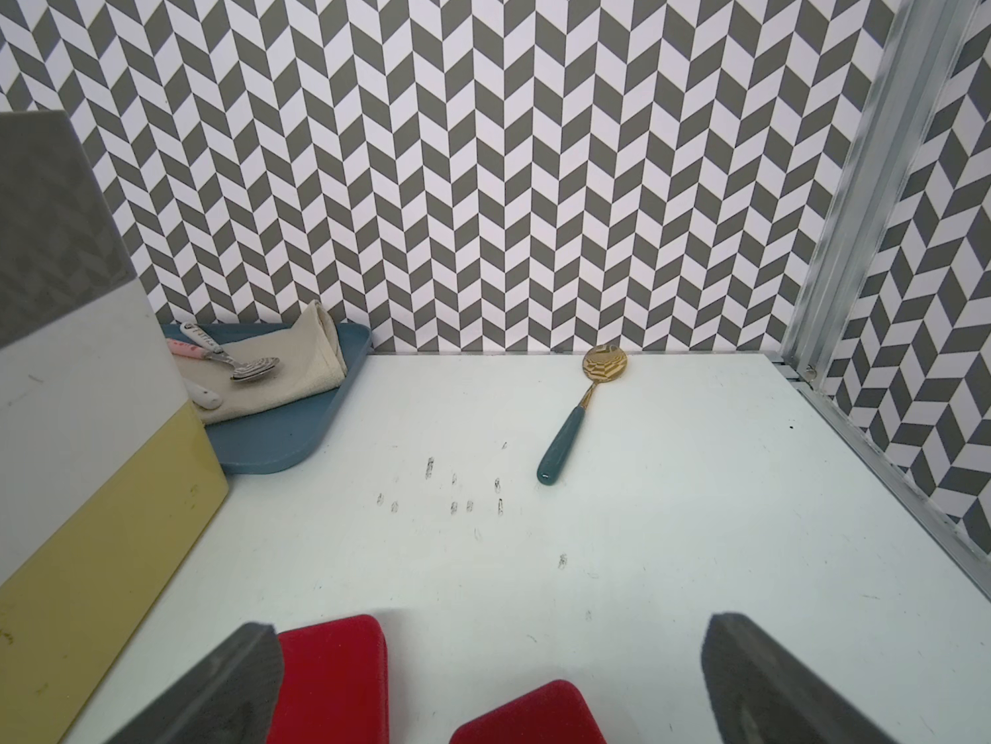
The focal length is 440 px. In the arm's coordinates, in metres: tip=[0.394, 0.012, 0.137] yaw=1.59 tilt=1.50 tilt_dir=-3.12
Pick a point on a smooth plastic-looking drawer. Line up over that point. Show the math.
Smooth plastic-looking drawer: at (2, 548)
Spot straight below the gripper: below the picture
Error right in the picture ≈ -0.172 m
Error up in the picture ≈ 0.055 m
Picture right, in the arm's axes = (cos(yaw), sin(yaw)) = (cos(1.59), sin(1.59)) = (-0.019, 1.000)
Picture up, in the arm's axes = (-sin(yaw), cos(yaw)) = (-1.000, -0.019)
Move = error right · picture right + error up · picture up = -0.172 · (-0.019, 1.000) + 0.055 · (-1.000, -0.019) = (-0.052, -0.173) m
Goal = tip + move = (0.394, 0.012) + (-0.052, -0.173) = (0.342, -0.161) m
Distance to move = √((-0.052)² + (-0.173)²) = 0.181 m
Lined up before the move (within 0.02 m)? 0.181 ≥ 0.02, so no
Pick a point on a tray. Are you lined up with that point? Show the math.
Tray: at (276, 446)
Spot straight below the gripper: below the picture
Error right in the picture ≈ -0.151 m
Error up in the picture ≈ 0.218 m
Picture right, in the arm's axes = (cos(yaw), sin(yaw)) = (cos(1.59), sin(1.59)) = (-0.019, 1.000)
Picture up, in the arm's axes = (-sin(yaw), cos(yaw)) = (-1.000, -0.019)
Move = error right · picture right + error up · picture up = -0.151 · (-0.019, 1.000) + 0.218 · (-1.000, -0.019) = (-0.215, -0.155) m
Goal = tip + move = (0.394, 0.012) + (-0.215, -0.155) = (0.179, -0.143) m
Distance to move = √((-0.215)² + (-0.155)²) = 0.265 m
Lined up (within 0.02 m)? 0.265 ≥ 0.02, so no
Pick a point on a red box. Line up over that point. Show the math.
Red box: at (523, 721)
Spot straight below the gripper: below the picture
Error right in the picture ≈ 0.020 m
Error up in the picture ≈ 0.032 m
Picture right, in the arm's axes = (cos(yaw), sin(yaw)) = (cos(1.59), sin(1.59)) = (-0.019, 1.000)
Picture up, in the arm's axes = (-sin(yaw), cos(yaw)) = (-1.000, -0.019)
Move = error right · picture right + error up · picture up = 0.020 · (-0.019, 1.000) + 0.032 · (-1.000, -0.019) = (-0.032, 0.019) m
Goal = tip + move = (0.394, 0.012) + (-0.032, 0.019) = (0.362, 0.031) m
Distance to move = √((-0.032)² + 0.019²) = 0.037 m
Lined up before the move (within 0.02 m)? 0.037 ≥ 0.02, so no
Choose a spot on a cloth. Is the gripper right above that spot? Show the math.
Cloth: at (309, 356)
Spot straight below the gripper: below the picture
Error right in the picture ≈ -0.151 m
Error up in the picture ≈ 0.321 m
Picture right, in the arm's axes = (cos(yaw), sin(yaw)) = (cos(1.59), sin(1.59)) = (-0.019, 1.000)
Picture up, in the arm's axes = (-sin(yaw), cos(yaw)) = (-1.000, -0.019)
Move = error right · picture right + error up · picture up = -0.151 · (-0.019, 1.000) + 0.321 · (-1.000, -0.019) = (-0.318, -0.157) m
Goal = tip + move = (0.394, 0.012) + (-0.318, -0.157) = (0.076, -0.145) m
Distance to move = √((-0.318)² + (-0.157)²) = 0.355 m
Lined up (within 0.02 m)? 0.355 ≥ 0.02, so no
